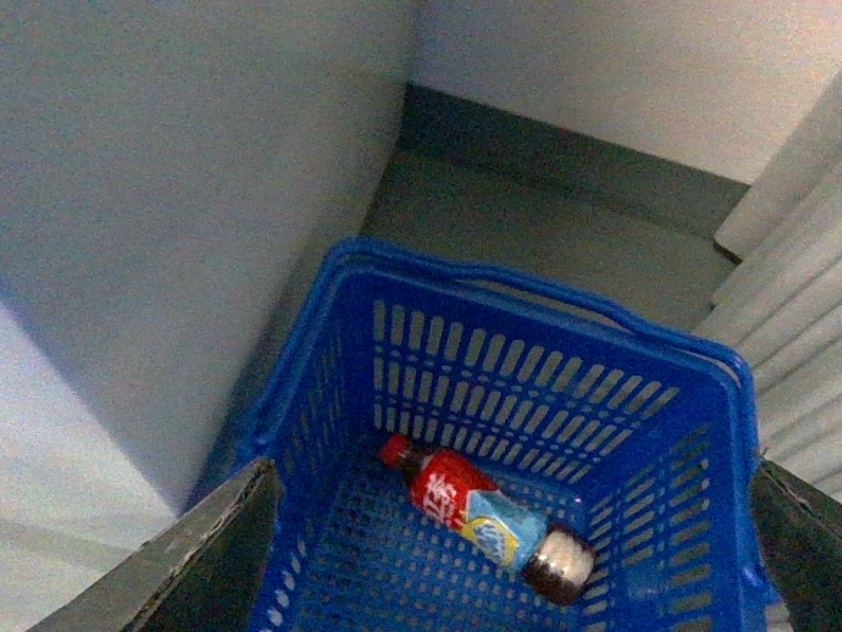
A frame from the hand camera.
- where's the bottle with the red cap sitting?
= It's lying on its side in the bottom of the blue basket.
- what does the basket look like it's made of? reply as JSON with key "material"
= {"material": "plastic"}
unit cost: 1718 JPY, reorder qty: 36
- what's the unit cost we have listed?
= The listed unit cost is 1718 JPY.
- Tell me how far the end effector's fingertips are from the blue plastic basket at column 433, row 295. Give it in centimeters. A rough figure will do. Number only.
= 32
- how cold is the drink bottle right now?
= Can't tell from a photo.
